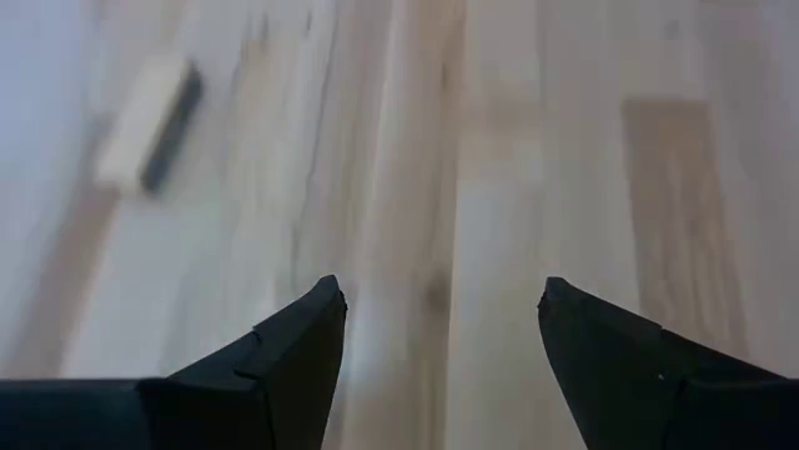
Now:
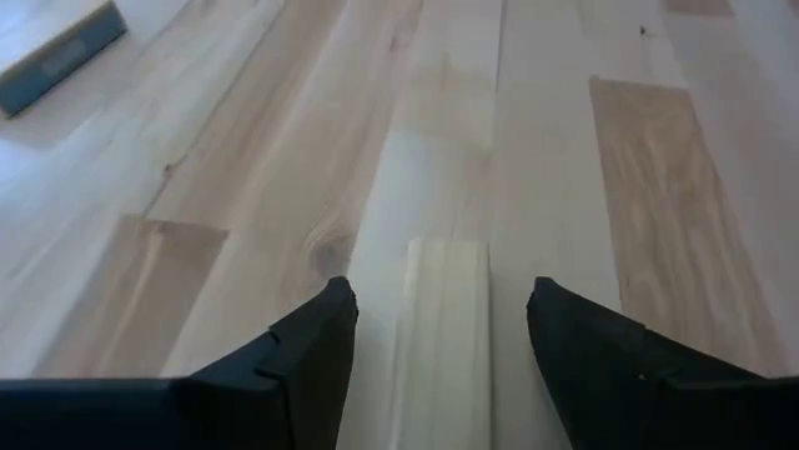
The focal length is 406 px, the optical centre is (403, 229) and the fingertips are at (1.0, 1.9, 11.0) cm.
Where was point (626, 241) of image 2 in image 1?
[645, 263]
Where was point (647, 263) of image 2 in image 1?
[660, 281]
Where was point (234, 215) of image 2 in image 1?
[358, 265]
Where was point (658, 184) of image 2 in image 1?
[674, 210]
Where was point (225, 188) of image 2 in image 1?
[343, 241]
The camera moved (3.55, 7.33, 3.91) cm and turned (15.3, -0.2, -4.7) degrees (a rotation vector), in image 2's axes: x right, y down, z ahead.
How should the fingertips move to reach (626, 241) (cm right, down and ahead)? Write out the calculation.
In image 1: (645, 263)
Lens distortion: small
With the camera's turn undone = (645, 263) rotated by (-15.3, 0.2, 4.7) degrees = (655, 399)
Parallax in y = 399 - 241 = 158 px
Pixels from centre = 399 - 229 = 170 px
Depth = (focal length × move down - pixels from centre × move ahead) / parallax = (406 × 7.33 - 170 × 3.91) / 158 = (2975.98 - 664.7) / 158 = 2311.28 / 158 = 14.6 cm
Right of the camera = (x - centre x) × depth / focal length = (626 - 403) × 14.6 / 406 = 8.0 cm
Down from the camera = (y - centre y) × depth / focal length = (241 - 229) × 14.6 / 406 = 0.4 cm
Offset = (right, down, depth) - fingertips = (8.0, 0.4, 14.6) - (1.0, 1.9, 11.0) = (7.0, -1.5, 3.6) cm
Would the fingertips close on that exact spot? no
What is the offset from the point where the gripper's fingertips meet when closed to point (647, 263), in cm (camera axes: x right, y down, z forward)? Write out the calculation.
In image 1: (660, 281)
Lens distortion: small
With the camera's turn undone = (660, 281) rotated by (-15.3, 0.2, 4.7) degrees = (673, 422)
Parallax in y = 422 - 263 = 159 px
Pixels from centre = 422 - 229 = 193 px
Depth = (focal length × move down - pixels from centre × move ahead) / parallax = (406 × 7.33 - 193 × 3.91) / 159 = (2975.98 - 754.63) / 159 = 2221.35 / 159 = 14.0 cm
Right of the camera = (x - centre x) × depth / focal length = (647 - 403) × 14.0 / 406 = 8.4 cm
Down from the camera = (y - centre y) × depth / focal length = (263 - 229) × 14.0 / 406 = 1.2 cm
Offset = (right, down, depth) - fingertips = (8.4, 1.2, 14.0) - (1.0, 1.9, 11.0) = (7.4, -0.7, 3.0) cm
Would the fingertips close on that exact spot? no
